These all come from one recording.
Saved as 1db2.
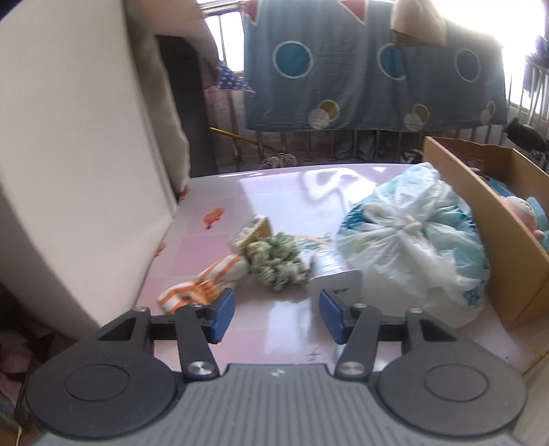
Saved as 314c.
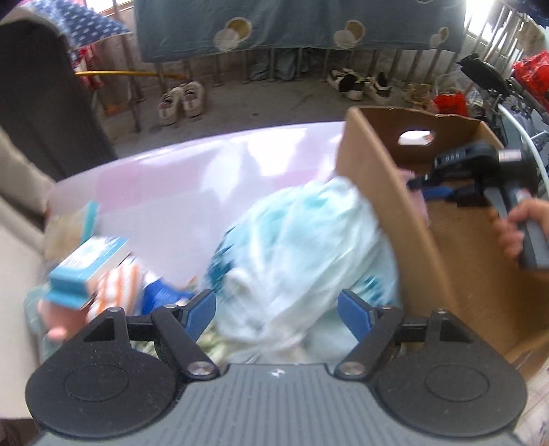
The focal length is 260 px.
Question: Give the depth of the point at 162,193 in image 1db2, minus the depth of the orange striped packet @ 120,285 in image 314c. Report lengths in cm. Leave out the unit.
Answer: 24.3

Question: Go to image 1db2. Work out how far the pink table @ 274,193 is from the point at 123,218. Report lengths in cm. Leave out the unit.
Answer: 30.6

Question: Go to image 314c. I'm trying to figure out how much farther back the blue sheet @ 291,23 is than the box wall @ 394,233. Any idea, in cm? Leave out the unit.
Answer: 67.7

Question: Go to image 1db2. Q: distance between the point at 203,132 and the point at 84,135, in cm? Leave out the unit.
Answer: 63.5

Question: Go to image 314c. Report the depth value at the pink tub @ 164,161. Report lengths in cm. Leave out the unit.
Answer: 39.5

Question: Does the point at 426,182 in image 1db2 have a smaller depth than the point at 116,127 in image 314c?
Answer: yep

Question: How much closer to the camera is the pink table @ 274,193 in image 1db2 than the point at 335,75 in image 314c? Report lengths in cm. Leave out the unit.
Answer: 65.0

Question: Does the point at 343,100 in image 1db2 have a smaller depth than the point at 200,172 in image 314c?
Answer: nope

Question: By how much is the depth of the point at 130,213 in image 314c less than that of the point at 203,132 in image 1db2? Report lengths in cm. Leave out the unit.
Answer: 48.6

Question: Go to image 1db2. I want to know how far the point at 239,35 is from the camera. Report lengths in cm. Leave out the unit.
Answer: 112.8

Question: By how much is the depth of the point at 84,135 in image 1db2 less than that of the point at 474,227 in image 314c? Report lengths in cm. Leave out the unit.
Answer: 8.7

